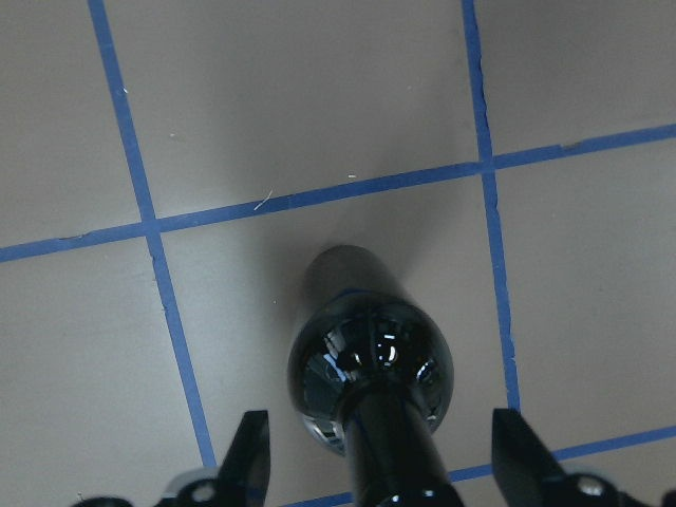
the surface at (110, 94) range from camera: 323 millimetres
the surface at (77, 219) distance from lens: 337 millimetres
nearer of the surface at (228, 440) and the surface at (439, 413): the surface at (439, 413)
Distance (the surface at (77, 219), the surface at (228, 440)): 196 millimetres
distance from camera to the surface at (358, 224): 348 millimetres
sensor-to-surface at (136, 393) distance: 362 millimetres
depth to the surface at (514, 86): 337 millimetres
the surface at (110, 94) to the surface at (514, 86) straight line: 273 millimetres
